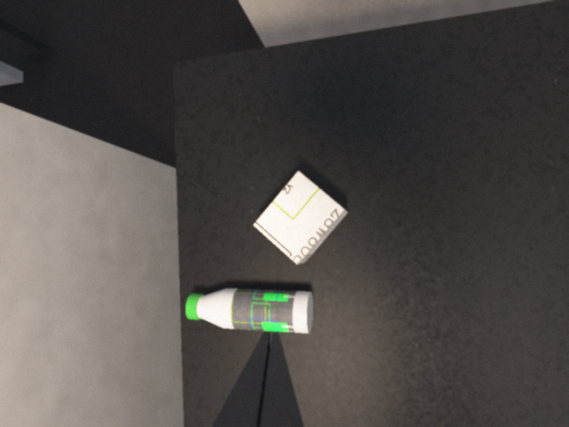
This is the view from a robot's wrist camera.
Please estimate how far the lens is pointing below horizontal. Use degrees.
Approximately 77 deg.

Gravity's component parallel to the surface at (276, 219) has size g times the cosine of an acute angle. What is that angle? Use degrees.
Approximately 90 deg.

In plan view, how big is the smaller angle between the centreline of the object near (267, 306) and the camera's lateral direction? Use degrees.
Approximately 1 deg.

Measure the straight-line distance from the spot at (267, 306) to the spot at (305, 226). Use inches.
Approximately 3.8 inches.

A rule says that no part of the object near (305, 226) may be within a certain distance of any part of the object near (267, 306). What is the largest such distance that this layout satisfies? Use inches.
Approximately 1.2 inches.

